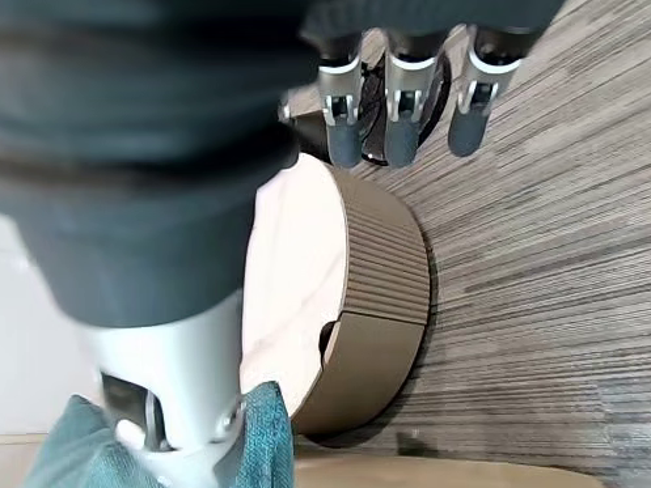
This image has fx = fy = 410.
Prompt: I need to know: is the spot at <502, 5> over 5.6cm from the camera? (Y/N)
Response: Y

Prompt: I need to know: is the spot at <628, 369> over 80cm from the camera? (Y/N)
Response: N

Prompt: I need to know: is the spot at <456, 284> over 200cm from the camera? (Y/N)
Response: N

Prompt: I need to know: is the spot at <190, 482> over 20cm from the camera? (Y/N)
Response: N

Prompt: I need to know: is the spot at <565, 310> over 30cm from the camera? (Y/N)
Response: Y

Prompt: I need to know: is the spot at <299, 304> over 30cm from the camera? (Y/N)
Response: Y

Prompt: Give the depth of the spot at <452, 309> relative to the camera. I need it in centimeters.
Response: 79.7cm

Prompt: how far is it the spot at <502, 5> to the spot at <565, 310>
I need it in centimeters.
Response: 68.8cm

